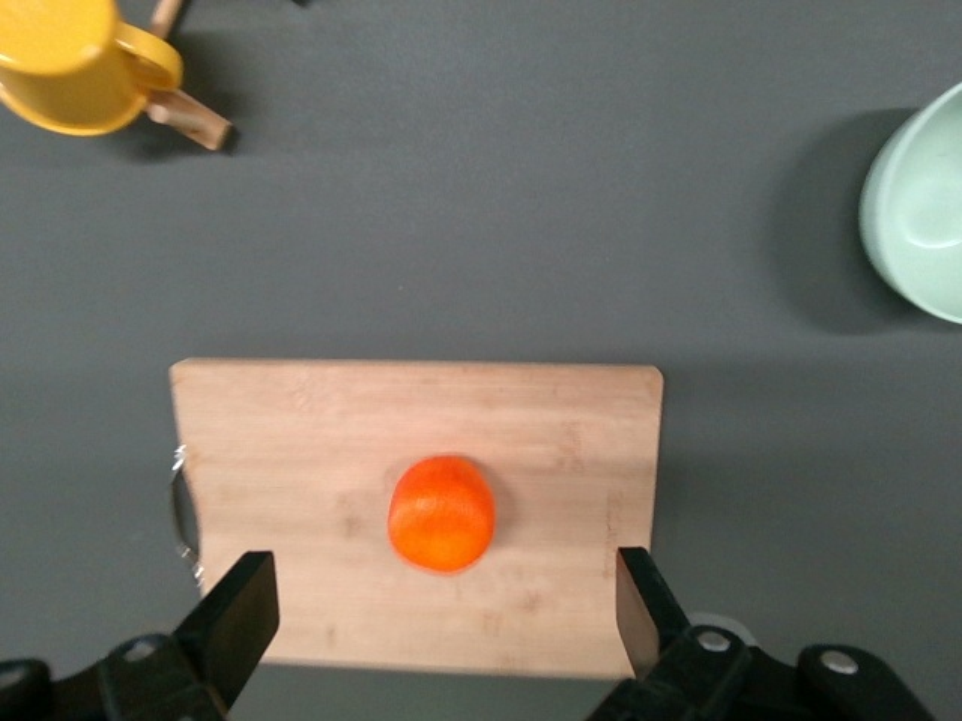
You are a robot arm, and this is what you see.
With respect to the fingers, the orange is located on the left.
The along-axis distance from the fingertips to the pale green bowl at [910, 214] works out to 7.5 inches.
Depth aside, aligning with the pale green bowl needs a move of 10.3 inches to the right and 5.4 inches up.
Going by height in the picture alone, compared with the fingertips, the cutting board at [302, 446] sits higher.
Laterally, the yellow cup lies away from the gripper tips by 7.1 inches to the left.
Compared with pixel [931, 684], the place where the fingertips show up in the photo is higher.
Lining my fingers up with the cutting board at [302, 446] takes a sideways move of 4.6 inches to the left.
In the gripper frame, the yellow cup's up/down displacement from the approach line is 7.5 inches up.
